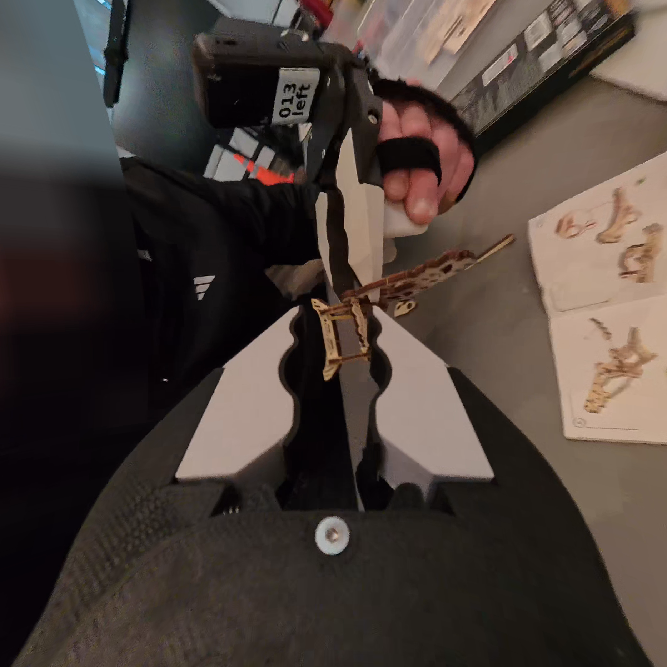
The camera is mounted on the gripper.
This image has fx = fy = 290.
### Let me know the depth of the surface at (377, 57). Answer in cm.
54.4 centimetres.

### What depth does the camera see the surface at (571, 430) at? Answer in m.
0.188 metres.

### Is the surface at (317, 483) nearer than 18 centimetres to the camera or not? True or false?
False.

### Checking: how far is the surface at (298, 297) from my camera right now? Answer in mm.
604 millimetres.

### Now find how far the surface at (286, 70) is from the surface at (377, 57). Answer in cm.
51.3 centimetres.

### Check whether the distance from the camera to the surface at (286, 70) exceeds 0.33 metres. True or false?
False.

